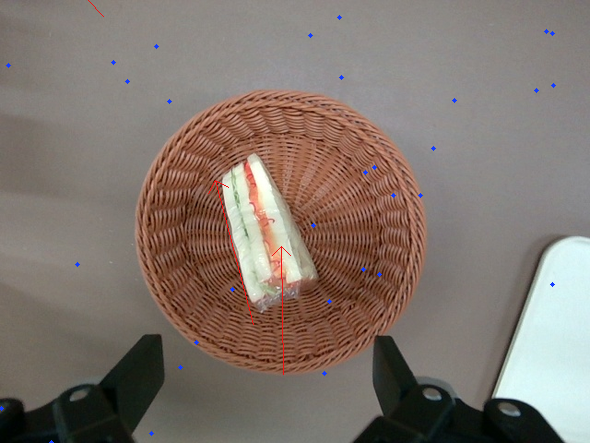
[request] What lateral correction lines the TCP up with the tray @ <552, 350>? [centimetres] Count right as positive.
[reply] +32.1
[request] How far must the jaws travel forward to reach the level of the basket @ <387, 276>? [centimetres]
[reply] 21.5
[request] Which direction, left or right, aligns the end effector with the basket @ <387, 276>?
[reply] right
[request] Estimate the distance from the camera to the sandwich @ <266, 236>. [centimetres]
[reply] 30.9
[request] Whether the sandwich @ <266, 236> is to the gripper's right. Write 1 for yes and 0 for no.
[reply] 0
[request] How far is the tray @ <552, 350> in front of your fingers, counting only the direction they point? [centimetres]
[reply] 24.4
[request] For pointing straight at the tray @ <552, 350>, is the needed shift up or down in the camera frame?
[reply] down
